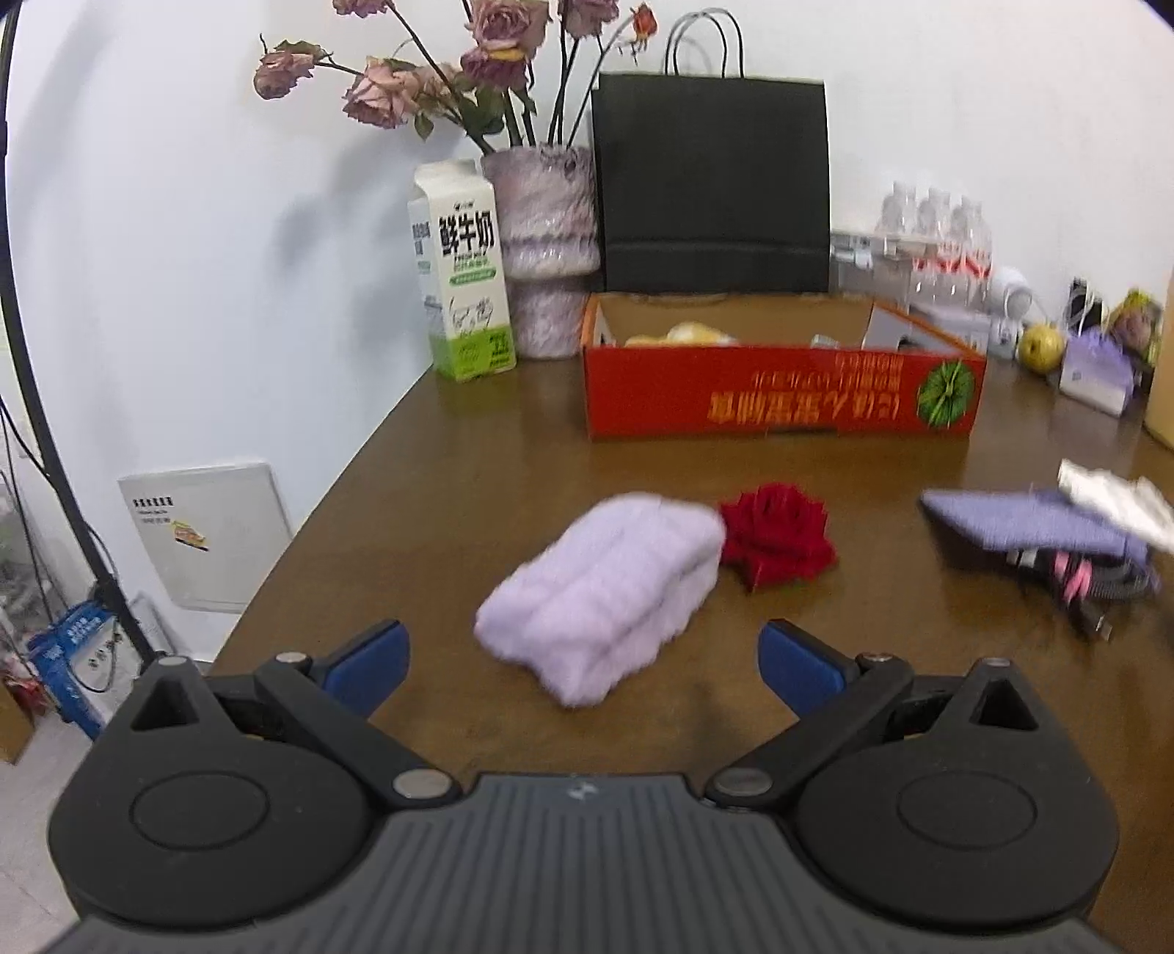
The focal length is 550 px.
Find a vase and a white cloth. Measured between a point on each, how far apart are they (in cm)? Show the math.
Vase: pixel (544, 187), depth ≈ 50.0 cm
White cloth: pixel (593, 610), depth ≈ 18.7 cm
Offset in the image plane ≈ 35.4 cm
Depth offset = 50.0 - 18.7 = 31.3 cm
Straight-line distance = √(offset in the image plane² + depth offset²) = √(35.4² + 31.3²) = 47.3 cm
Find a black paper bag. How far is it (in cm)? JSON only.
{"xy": [711, 173], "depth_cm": 50.4}
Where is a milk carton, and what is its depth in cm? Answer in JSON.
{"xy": [454, 213], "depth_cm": 47.9}
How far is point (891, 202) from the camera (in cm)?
58.3
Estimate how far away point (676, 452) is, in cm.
37.4
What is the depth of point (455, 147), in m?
0.581
